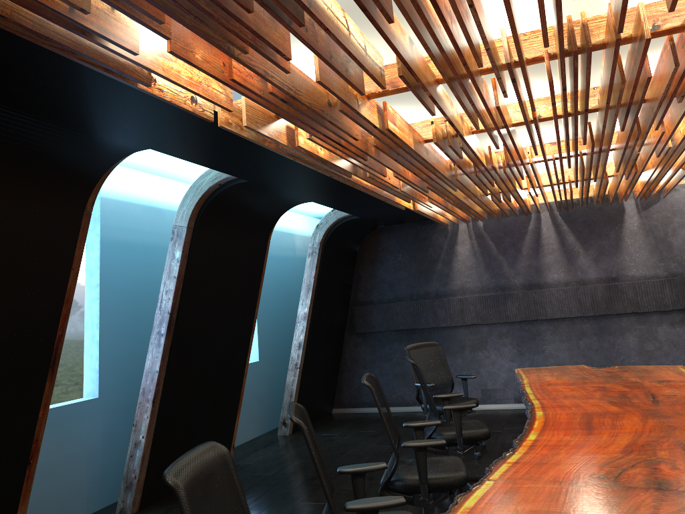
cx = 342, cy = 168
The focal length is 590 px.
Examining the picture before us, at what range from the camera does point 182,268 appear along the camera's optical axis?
5.90 m

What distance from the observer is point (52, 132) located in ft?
12.8

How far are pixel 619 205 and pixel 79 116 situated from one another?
799 centimetres

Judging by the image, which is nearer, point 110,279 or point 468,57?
point 468,57

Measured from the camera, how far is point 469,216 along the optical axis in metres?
9.61

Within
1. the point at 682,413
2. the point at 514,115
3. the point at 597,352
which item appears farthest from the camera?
the point at 597,352

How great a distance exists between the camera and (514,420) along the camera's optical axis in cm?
817

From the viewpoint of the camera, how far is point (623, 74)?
3.60 meters

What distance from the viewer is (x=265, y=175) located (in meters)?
5.67

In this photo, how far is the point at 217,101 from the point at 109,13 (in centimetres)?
93

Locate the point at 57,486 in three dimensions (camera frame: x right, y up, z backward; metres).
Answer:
(-2.62, -2.91, -5.38)

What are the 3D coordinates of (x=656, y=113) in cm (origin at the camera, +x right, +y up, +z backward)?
(230, 41, -430)

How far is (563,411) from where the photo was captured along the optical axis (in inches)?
174

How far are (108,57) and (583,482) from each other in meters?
3.01

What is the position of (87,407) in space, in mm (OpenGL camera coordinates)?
(-2543, -2380, -5846)

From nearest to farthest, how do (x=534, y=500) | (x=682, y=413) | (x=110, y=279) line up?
(x=534, y=500) < (x=682, y=413) < (x=110, y=279)

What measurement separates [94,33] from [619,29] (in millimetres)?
2404

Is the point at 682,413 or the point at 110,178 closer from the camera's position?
the point at 682,413

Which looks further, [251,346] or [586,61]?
[251,346]

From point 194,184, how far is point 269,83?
9.82 feet

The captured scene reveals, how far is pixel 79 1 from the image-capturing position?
7.41 feet

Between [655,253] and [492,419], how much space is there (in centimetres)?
342

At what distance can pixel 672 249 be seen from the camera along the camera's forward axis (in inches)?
340
